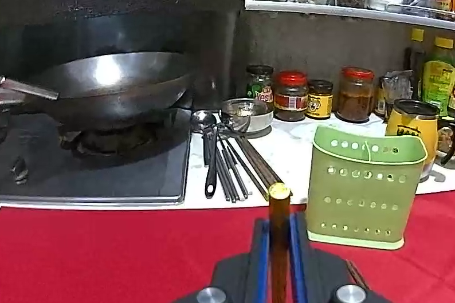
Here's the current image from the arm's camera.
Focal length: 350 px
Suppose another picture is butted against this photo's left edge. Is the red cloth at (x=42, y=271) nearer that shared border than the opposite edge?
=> Yes.
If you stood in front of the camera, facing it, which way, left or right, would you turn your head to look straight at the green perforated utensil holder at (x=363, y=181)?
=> Left.
